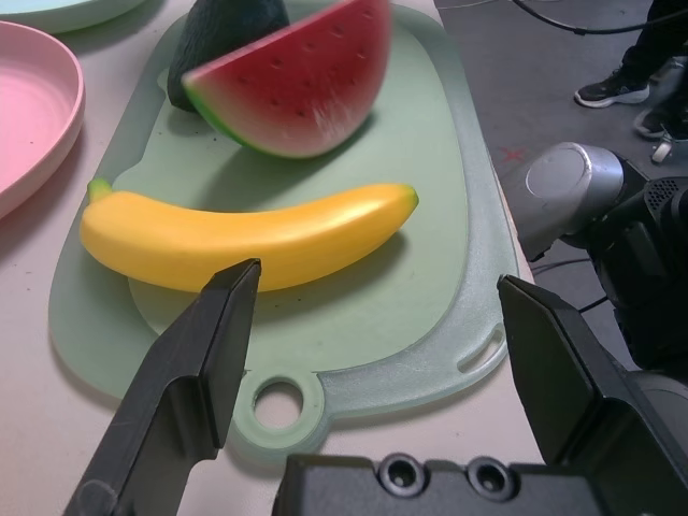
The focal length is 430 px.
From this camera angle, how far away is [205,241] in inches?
6.31

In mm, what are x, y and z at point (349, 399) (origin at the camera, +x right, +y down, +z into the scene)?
(2, 53, 162)

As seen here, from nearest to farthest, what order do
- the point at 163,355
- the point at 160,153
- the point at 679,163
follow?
the point at 163,355, the point at 160,153, the point at 679,163

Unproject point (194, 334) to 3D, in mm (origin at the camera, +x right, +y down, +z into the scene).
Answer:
(-31, 15, 88)

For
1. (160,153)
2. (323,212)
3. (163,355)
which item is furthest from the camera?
(160,153)

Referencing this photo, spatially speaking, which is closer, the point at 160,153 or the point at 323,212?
the point at 323,212

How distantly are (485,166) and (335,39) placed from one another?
0.334 feet

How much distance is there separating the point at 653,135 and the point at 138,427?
1746 millimetres

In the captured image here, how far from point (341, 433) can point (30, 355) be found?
12.8 centimetres

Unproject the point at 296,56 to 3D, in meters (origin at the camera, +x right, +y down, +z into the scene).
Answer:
(-0.022, -0.094, 0.193)

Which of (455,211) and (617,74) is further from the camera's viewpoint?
(617,74)

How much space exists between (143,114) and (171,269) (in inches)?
5.63

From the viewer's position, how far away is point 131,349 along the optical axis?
0.17 metres

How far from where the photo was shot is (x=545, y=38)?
1711 mm

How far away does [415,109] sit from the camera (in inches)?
10.28

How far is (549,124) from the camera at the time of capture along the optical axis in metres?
1.42

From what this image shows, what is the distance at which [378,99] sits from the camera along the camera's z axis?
268 mm

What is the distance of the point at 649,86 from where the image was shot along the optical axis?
1498mm

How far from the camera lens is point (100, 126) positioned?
0.25 metres

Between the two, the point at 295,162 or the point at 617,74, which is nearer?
the point at 295,162

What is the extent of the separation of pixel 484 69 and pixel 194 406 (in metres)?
1.80

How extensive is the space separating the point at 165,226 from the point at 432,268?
0.11 m

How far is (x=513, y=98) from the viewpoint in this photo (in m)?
1.50
